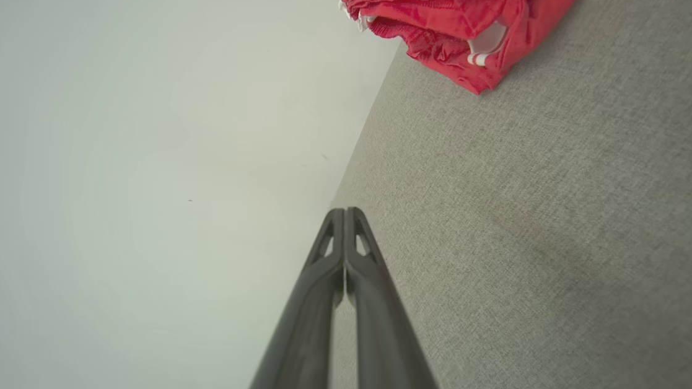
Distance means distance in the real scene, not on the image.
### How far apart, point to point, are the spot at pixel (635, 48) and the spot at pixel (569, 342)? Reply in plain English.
As the crow flies, the spot at pixel (635, 48) to the spot at pixel (569, 342) is 0.135 metres.

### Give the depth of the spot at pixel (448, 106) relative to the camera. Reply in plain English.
Looking through the camera, the spot at pixel (448, 106) is about 0.258 metres away.

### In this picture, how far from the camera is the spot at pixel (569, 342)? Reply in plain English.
The camera depth at the spot at pixel (569, 342) is 0.122 metres.

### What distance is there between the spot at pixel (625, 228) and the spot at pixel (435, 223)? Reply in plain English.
Measured in 3D, the distance from the spot at pixel (625, 228) to the spot at pixel (435, 223) is 0.115 metres.

